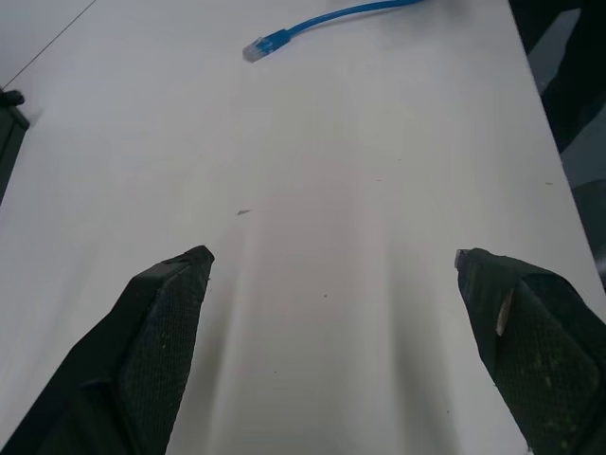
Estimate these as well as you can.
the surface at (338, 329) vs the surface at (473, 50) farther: the surface at (473, 50)
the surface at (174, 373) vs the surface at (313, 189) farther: the surface at (313, 189)
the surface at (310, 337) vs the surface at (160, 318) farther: the surface at (310, 337)
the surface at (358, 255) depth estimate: 17.2 centimeters
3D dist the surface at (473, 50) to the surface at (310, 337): 23.1 centimeters
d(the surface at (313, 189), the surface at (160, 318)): 13.6 centimeters
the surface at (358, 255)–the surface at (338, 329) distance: 3.6 centimeters
